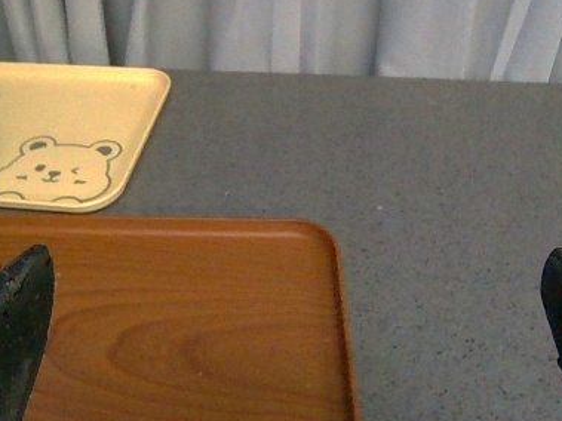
Should the hand be moved left or right to match up with the brown wooden tray at x=147, y=346?
left
How far forward, along the gripper's axis, is the brown wooden tray at x=147, y=346 from the tips of the jaws (cm)? Just the number.
17.5
